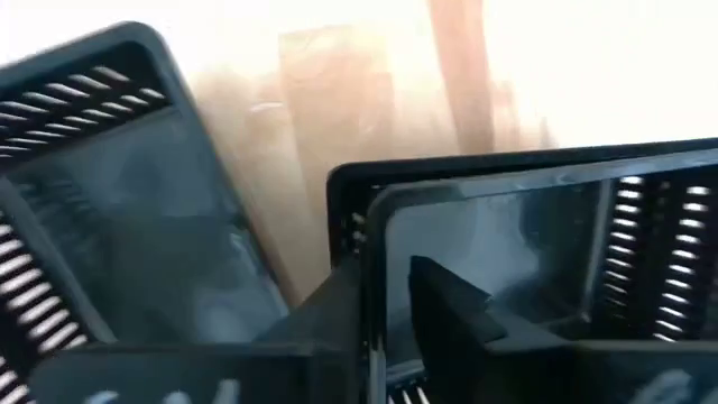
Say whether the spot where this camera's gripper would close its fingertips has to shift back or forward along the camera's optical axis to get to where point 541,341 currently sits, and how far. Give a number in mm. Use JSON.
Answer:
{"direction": "back", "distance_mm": 51}

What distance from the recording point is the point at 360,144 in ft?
0.53

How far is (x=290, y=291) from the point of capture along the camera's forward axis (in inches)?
6.76

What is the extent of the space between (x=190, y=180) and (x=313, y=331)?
0.12m

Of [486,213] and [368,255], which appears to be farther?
[486,213]

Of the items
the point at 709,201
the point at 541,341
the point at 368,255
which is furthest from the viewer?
the point at 709,201

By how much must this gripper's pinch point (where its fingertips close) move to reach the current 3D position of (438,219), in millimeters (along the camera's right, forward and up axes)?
(28, 59, 11)

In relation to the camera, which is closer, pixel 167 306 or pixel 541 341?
pixel 541 341

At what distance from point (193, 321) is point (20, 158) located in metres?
0.10

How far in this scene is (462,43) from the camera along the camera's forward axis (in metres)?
0.16

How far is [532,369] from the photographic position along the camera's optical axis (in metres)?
0.05

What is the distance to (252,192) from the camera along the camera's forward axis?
16.0 cm

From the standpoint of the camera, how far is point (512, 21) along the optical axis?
16.1 cm

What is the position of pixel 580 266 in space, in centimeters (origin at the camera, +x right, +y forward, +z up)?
(11.8, 19.0, -3.3)

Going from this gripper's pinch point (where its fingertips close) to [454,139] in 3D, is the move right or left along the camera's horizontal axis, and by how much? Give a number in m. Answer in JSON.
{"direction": "right", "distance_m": 0.035}

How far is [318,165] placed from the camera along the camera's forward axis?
162 mm

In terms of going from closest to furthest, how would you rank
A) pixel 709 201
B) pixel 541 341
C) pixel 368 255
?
pixel 541 341, pixel 368 255, pixel 709 201

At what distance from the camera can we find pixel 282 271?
0.17 metres

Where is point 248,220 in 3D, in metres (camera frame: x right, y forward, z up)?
(-0.048, 0.162, -0.008)

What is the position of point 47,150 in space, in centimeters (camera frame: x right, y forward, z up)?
(-12.5, 14.6, 2.1)

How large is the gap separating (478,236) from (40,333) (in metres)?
0.20

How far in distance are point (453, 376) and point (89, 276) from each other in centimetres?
16.6

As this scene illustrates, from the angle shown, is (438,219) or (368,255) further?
(438,219)

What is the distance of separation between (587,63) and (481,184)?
5.12 inches

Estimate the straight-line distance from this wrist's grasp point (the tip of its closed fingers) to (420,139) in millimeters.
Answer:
76

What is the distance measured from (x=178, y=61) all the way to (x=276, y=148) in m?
0.05

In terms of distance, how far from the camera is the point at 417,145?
16.6cm
